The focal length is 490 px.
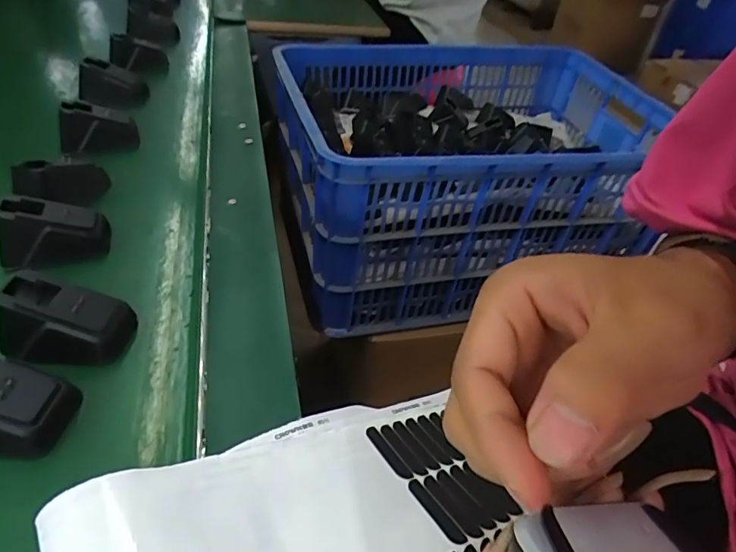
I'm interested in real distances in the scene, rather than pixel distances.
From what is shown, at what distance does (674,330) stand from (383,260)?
53.3 cm

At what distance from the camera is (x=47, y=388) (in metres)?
0.254

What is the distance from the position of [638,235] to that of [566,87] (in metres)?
0.354

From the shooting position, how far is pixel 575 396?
0.142 m

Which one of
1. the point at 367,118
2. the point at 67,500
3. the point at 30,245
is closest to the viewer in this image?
the point at 67,500

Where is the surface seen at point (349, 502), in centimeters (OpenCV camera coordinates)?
(-0.8, 10.4, 22.5)

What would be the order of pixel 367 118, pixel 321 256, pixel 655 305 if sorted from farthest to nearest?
pixel 367 118 > pixel 321 256 > pixel 655 305

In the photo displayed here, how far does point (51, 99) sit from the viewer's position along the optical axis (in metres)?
1.086

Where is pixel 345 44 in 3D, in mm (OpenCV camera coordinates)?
(-40, -412, 872)

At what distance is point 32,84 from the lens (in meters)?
1.076

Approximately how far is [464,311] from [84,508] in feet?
2.163

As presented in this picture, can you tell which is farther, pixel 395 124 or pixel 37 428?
pixel 395 124

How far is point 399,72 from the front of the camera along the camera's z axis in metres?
0.862

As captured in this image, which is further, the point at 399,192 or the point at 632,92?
the point at 632,92

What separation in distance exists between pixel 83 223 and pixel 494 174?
1.480ft

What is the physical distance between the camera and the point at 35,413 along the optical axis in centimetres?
24.3

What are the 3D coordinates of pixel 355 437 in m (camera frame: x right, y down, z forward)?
(-0.007, 0.086, 0.263)

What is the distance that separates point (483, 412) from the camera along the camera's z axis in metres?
0.154

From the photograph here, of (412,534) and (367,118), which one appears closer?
(412,534)

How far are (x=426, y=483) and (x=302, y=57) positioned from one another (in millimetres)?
759

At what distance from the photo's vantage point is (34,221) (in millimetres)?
341

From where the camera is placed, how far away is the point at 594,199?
698mm

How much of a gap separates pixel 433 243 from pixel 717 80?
0.405m
